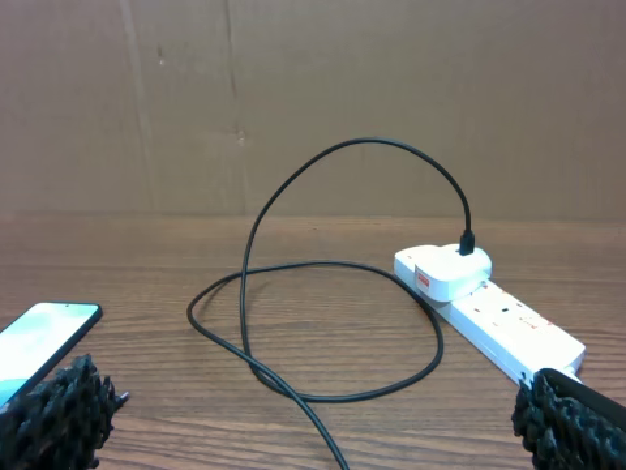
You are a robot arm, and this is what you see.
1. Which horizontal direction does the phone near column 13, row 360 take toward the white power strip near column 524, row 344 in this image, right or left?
Right
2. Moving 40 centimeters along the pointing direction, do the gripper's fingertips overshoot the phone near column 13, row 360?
Yes
